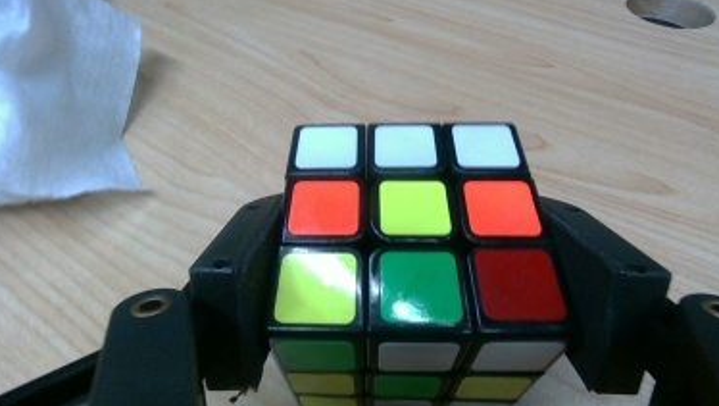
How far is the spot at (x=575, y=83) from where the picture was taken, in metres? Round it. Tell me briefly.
0.21 m, roughly.
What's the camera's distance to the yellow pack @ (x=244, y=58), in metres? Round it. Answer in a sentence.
I can't find the yellow pack in this picture.
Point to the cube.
(x=420, y=256)
